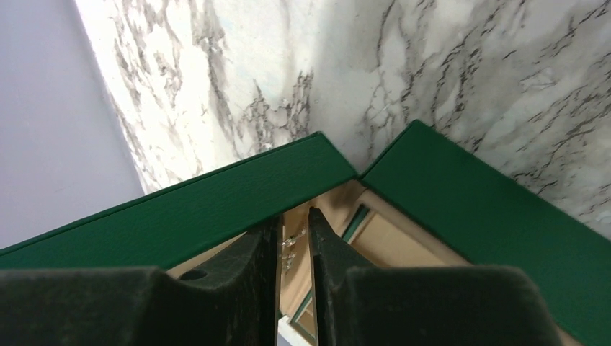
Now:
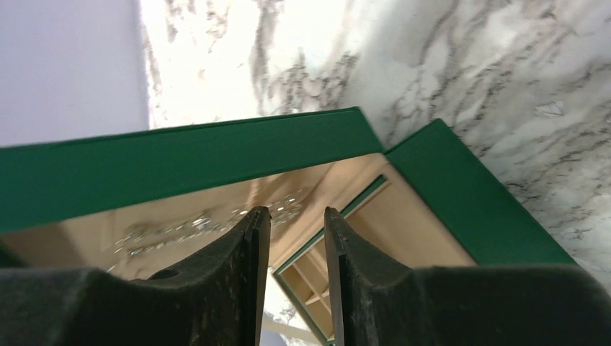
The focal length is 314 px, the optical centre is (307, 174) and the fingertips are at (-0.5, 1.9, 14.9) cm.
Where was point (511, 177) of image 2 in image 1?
[516, 167]
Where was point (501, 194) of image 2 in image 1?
[511, 189]
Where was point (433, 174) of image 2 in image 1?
[423, 188]
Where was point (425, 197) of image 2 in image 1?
[419, 218]
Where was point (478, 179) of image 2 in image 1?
[479, 179]
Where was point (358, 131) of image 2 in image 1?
[328, 158]
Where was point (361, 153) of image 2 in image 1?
[336, 183]
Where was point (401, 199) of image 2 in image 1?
[394, 225]
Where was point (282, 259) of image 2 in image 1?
[293, 305]
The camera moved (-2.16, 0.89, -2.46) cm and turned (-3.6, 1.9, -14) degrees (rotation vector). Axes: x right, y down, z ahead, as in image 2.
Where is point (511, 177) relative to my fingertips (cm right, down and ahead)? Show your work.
Match in image 1: (516, 167)
Lens distortion: small
With the camera's turn undone = (516, 167) rotated by (3.6, -1.9, 14) degrees = (499, 196)
Disparity in y = 196 − 177 = 19 px
Pixels from centre = 196 − 174 = 22 px
Depth = (focal length × move down − pixels from centre × move ahead) ÷ disparity = (314 × 0.89 − 22 × (-2.46)) ÷ 19 = (279.46 − (-54.12)) ÷ 19 = 333.58 ÷ 19 = 17.6 cm
Right of the camera = (x − centre x) × depth ÷ focal length = (511 − 307) × 17.6 ÷ 314 = 11.4 cm
Down from the camera = (y − centre y) × depth ÷ focal length = (177 − 174) × 17.6 ÷ 314 = 0.2 cm
From the fingertips = (right, down, depth) − fingertips = (11.4, 0.2, 17.6) − (-0.5, 1.9, 14.9) = (11.9, -1.7, 2.7) cm
Is that point where the fingertips would close? no
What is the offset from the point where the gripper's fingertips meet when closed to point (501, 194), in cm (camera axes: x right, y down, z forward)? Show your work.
Match in image 1: (511, 189)
Lens distortion: small
With the camera's turn undone = (511, 189) rotated by (3.6, -1.9, 14) degrees = (488, 216)
Disparity in y = 216 − 194 = 22 px
Pixels from centre = 216 − 174 = 42 px
Depth = (focal length × move down − pixels from centre × move ahead) ÷ disparity = (314 × 0.89 − 42 × (-2.46)) ÷ 22 = (279.46 − (-103.32)) ÷ 22 = 382.78 ÷ 22 = 17.4 cm
Right of the camera = (x − centre x) × depth ÷ focal length = (501 − 307) × 17.4 ÷ 314 = 10.8 cm
Down from the camera = (y − centre y) × depth ÷ focal length = (194 − 174) × 17.4 ÷ 314 = 1.1 cm
From the fingertips = (right, down, depth) − fingertips = (10.8, 1.1, 17.4) − (-0.5, 1.9, 14.9) = (11.3, -0.8, 2.5) cm
Is that point where the fingertips would close? no
